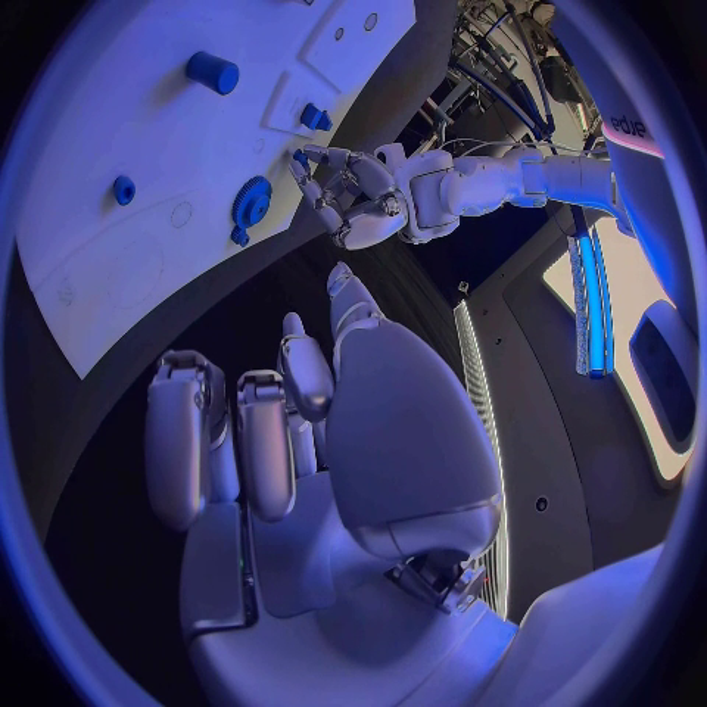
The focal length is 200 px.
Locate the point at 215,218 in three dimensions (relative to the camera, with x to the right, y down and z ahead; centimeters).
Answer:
(-15.4, -12.5, 18.0)

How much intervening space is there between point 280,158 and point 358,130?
0.712 ft

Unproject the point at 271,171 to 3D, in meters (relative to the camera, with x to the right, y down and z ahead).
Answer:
(-0.101, -0.192, 0.209)

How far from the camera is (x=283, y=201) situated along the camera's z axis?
28.9 cm

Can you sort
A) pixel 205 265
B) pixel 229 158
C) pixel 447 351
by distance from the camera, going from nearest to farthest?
1. pixel 229 158
2. pixel 205 265
3. pixel 447 351

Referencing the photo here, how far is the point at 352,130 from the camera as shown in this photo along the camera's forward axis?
0.289m

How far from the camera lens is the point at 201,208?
0.491 ft

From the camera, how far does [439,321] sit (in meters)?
2.061

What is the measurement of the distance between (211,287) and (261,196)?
14.4cm

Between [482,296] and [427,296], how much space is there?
1083 mm

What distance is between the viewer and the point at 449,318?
2.424 metres

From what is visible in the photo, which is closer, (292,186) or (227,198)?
(227,198)

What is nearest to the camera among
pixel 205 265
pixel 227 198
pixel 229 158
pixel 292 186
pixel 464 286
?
pixel 229 158

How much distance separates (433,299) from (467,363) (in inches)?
28.94

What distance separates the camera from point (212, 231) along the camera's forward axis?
190 mm

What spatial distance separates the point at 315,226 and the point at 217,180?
1.447 ft

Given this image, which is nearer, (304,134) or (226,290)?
(304,134)

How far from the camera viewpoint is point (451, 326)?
2.360m

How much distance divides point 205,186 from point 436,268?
9.391 ft

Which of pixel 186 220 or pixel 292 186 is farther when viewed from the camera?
pixel 292 186

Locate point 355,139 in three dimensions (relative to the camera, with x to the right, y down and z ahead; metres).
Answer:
(0.016, -0.361, 0.325)

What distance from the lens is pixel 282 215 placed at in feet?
1.050

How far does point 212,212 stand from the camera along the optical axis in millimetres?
170
